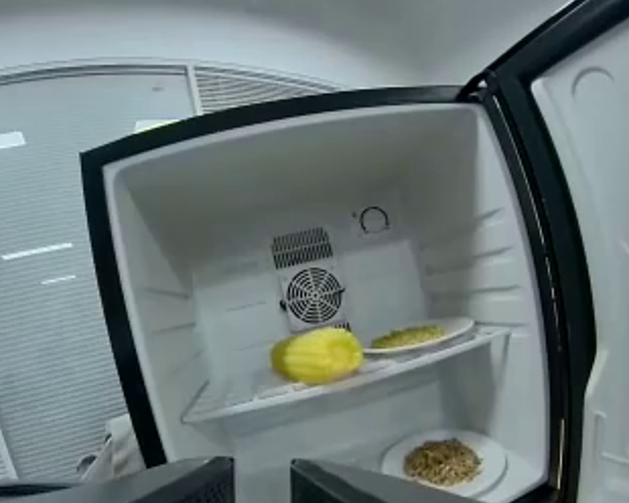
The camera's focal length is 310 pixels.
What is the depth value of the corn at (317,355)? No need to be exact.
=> The corn at (317,355) sits about 10 in away.
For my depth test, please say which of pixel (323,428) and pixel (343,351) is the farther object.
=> Pixel (323,428) is further.
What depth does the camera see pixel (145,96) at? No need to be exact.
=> It's about 53 in away.
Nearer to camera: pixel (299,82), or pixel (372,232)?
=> Pixel (372,232) sits closer.
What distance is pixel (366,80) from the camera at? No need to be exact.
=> About 90 in.
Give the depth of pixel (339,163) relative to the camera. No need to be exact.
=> 14 in, roughly.
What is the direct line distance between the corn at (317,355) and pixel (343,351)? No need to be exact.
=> Roughly 1 in in a straight line.
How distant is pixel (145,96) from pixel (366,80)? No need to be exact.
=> Roughly 63 in.
